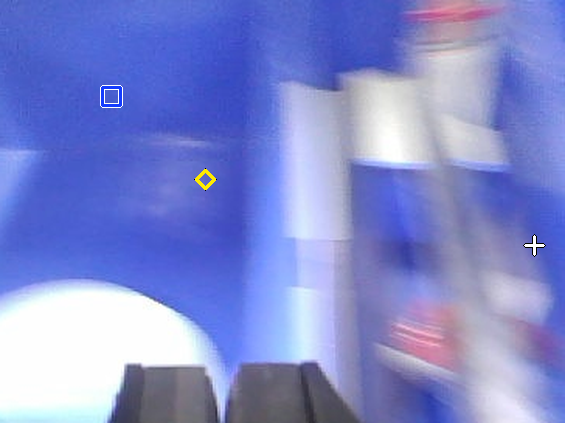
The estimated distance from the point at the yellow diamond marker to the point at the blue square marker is 4.9 inches.
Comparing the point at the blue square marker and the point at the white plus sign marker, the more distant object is the point at the blue square marker.
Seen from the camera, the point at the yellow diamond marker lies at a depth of 26.9 inches.
